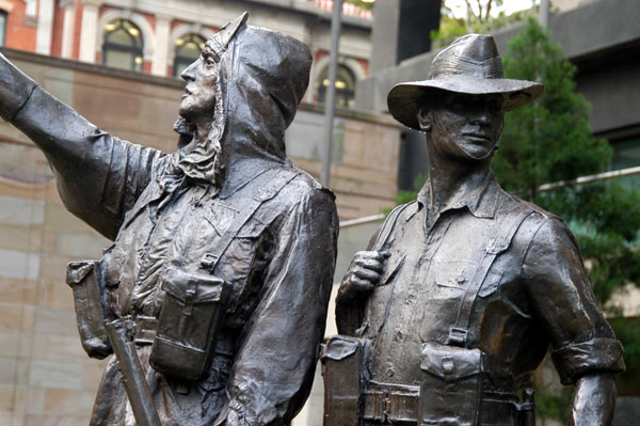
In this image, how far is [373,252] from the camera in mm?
5621

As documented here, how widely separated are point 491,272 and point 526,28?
7.02 metres

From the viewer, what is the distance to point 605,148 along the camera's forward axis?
442 inches

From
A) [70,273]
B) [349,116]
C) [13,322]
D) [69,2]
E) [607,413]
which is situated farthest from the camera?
[69,2]

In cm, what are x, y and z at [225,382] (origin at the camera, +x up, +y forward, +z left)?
(-69, 548, 39)

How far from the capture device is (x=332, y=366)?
5.42m

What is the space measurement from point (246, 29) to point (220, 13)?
2735 centimetres

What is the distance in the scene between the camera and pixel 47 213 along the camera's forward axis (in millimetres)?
14102

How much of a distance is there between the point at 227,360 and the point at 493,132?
1.44m

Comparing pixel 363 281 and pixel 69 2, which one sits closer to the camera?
pixel 363 281

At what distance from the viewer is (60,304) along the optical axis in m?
14.0

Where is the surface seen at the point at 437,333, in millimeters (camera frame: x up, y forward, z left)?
(-471, 5254, -461)

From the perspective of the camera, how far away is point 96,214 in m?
6.25

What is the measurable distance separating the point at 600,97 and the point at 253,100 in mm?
10920

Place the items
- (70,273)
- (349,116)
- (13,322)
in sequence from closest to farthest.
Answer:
(70,273)
(13,322)
(349,116)

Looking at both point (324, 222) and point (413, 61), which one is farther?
point (413, 61)

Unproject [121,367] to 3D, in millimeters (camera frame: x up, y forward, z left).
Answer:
(-623, 5414, 802)

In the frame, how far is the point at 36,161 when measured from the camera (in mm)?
14133

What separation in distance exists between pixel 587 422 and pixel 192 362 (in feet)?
5.14

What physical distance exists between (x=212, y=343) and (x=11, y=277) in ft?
29.4

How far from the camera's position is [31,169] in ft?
46.2

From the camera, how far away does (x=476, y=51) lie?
5672 millimetres
